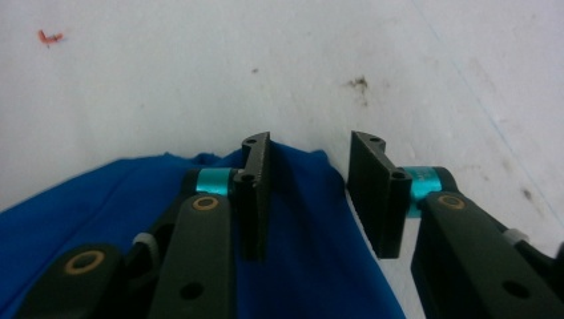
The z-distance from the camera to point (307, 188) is 9.6 cm.
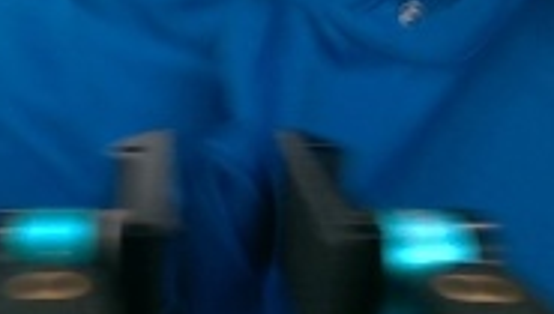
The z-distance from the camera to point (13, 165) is 12.2 cm.
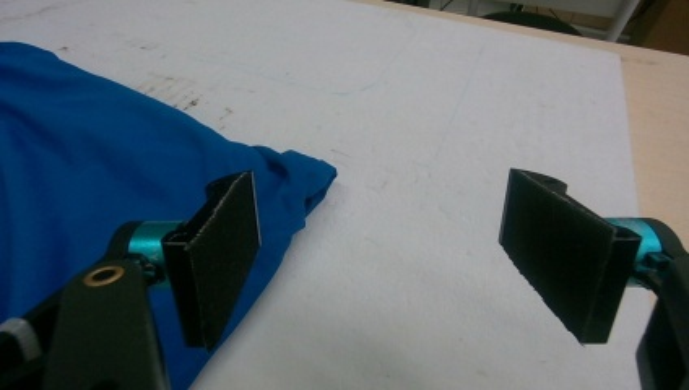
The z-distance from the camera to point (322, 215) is 20.2 cm.
